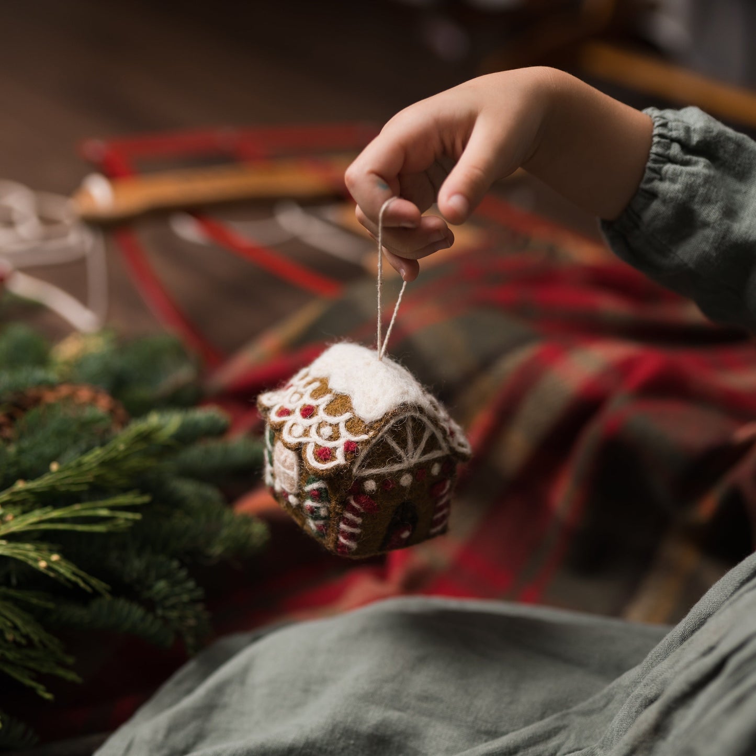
<question>0.03 metres: is the white hanging string loop wider than that? Return a boolean.</question>
<answer>false</answer>
<question>Estimate, in the real 3D scene, the distance from the felt ornament located at (360, 448) to the white hanging string loop located at (380, 287). (in meters) Number only.</question>
<answer>0.074</answer>
<question>How long does the felt ornament located at (360, 448) measure from end to end in meters? Number only.</question>
<answer>0.131</answer>
<question>From this photo, how wide is the felt ornament located at (360, 448) in meters? Number only.</question>
<answer>0.075</answer>
